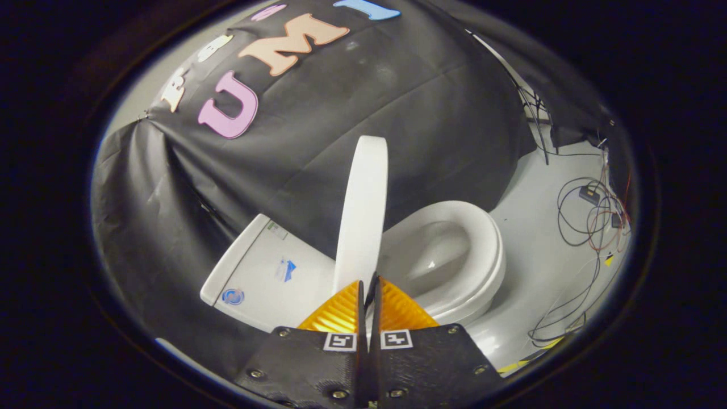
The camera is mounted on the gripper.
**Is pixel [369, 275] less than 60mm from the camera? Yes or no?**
no

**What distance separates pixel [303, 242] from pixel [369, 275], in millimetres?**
Around 453mm, point to point.

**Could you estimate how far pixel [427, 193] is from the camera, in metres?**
0.714m from the camera.

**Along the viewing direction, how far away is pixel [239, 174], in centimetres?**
Close to 66.6cm.

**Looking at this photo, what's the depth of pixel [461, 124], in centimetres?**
The camera is 55.1cm from pixel [461, 124].

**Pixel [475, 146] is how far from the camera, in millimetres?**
The camera is 596mm from pixel [475, 146].

